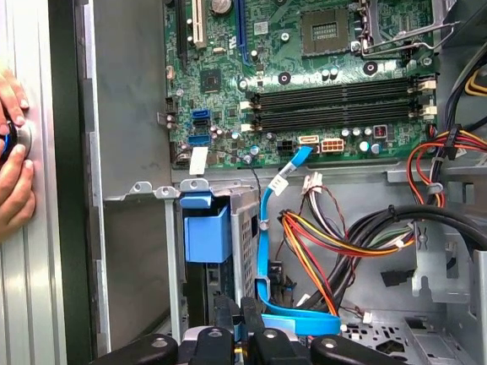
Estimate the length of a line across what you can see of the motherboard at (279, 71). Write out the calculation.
Real size ≈ 24.4 cm
Edge pixels: (166, 71), (435, 71)
Apparent size = 435 - 166 = 269 px
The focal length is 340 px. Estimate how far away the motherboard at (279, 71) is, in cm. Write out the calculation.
Distance = focal length · real size / apparent size = 340 · 24.4 / 269 = 30.8 cm
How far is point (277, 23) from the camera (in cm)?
31.5
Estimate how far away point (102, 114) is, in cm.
24.6
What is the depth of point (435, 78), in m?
0.266
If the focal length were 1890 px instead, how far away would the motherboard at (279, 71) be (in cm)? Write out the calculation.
Distance = focal length · real size / apparent size = 1890 · 24.4 / 269 = 171.4 cm
